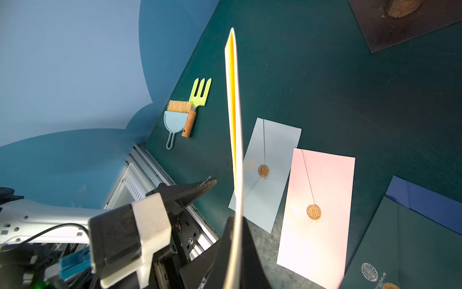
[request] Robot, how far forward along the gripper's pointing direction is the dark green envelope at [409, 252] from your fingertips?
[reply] 88 mm forward.
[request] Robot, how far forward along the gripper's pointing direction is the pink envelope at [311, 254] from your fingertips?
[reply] 118 mm forward.
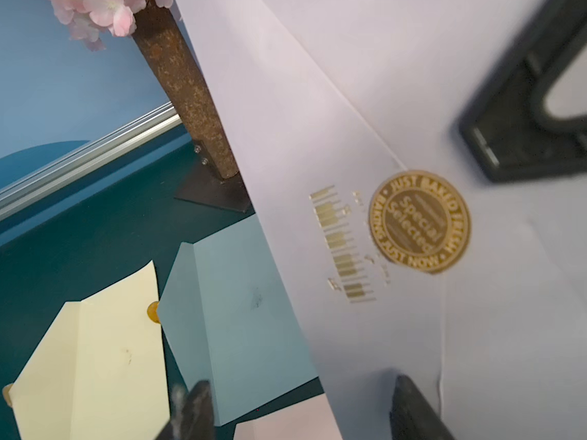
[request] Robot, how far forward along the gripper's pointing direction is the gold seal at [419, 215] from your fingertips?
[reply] 8 mm forward.
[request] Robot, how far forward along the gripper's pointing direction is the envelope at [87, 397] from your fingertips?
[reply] 177 mm forward.
